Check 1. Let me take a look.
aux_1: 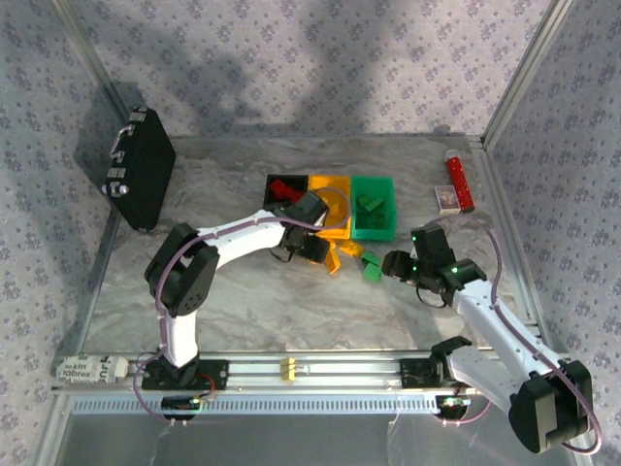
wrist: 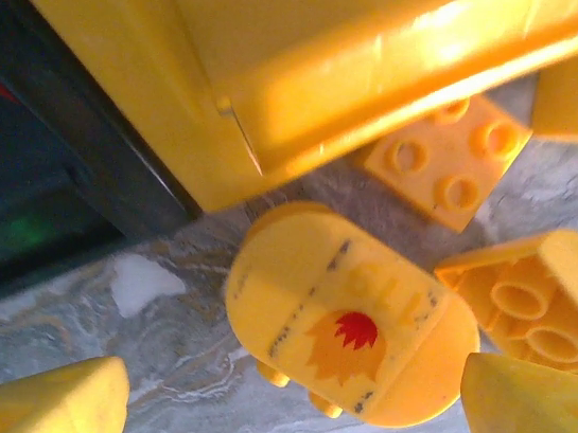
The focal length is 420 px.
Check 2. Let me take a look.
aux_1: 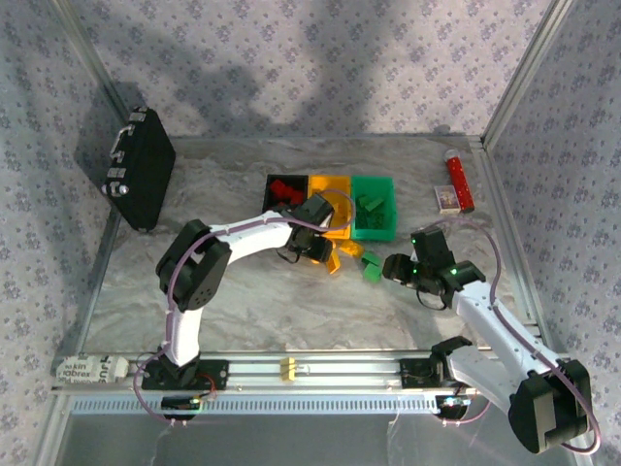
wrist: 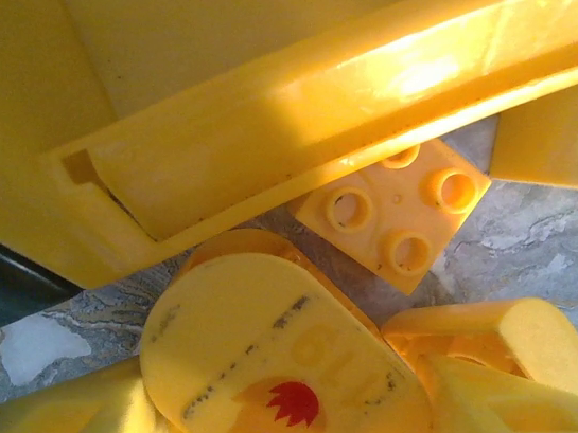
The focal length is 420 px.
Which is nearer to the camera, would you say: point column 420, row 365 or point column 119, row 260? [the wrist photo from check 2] That would be point column 119, row 260.
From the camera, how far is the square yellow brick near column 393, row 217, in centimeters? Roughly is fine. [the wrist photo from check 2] About 9 cm.
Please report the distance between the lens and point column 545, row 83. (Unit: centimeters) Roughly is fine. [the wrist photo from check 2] About 7 cm.
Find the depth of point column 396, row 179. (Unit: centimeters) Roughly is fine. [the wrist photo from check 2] Close to 9 cm.
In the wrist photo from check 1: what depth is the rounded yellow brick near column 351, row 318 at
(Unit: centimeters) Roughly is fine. Roughly 10 cm.
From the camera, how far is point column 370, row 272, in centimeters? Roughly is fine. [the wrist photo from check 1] It's roughly 9 cm from the lens.
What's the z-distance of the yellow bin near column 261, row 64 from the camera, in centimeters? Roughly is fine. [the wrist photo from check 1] I'd say 7 cm.
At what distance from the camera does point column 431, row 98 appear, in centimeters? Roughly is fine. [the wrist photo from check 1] Looks like 9 cm.
